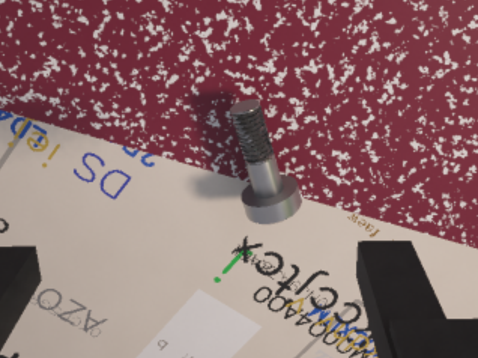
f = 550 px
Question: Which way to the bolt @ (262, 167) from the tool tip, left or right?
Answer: Right

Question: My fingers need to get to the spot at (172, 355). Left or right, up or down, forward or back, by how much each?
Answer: Left by 1.0 in, then down by 4.6 in, then forward by 3.4 in

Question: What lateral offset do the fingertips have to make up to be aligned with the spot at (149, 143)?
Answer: Left by 1.1 in

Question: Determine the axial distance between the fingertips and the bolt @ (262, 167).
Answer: 2.5 in

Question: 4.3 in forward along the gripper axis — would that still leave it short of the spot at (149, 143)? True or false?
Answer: False

